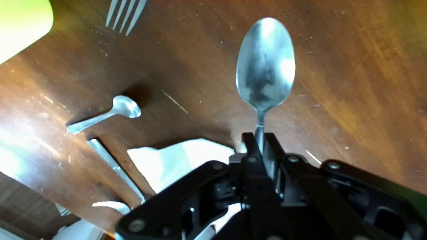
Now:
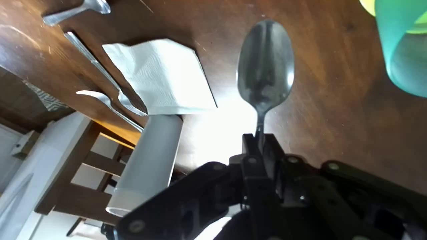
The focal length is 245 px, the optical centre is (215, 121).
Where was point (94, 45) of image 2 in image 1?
[119, 151]
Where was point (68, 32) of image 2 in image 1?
[92, 140]
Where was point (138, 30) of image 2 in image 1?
[169, 132]
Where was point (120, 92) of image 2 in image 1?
[143, 201]
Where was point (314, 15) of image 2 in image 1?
[381, 101]
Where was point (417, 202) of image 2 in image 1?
on the gripper
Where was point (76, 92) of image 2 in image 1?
[93, 204]
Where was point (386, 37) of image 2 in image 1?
out of view
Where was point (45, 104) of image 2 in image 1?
[59, 208]
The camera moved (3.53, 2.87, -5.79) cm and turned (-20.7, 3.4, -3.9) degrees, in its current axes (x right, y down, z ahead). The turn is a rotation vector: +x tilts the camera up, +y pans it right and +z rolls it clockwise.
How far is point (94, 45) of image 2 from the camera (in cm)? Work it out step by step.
Match in image 1: (119, 151)
Lens distortion: small
Corrected for the turn = (119, 151) rotated by (20.7, -3.4, 3.9) degrees = (100, 53)
Disparity in y = 53 - 45 = 8 px, too small to triangulate
Depth ~ 37.5 cm
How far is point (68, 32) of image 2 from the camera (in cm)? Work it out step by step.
Match in image 1: (92, 140)
Lens distortion: small
Corrected for the turn = (92, 140) rotated by (20.7, -3.4, 3.9) degrees = (69, 39)
Disparity in y = 39 - 32 = 7 px, too small to triangulate
Depth ~ 35.9 cm
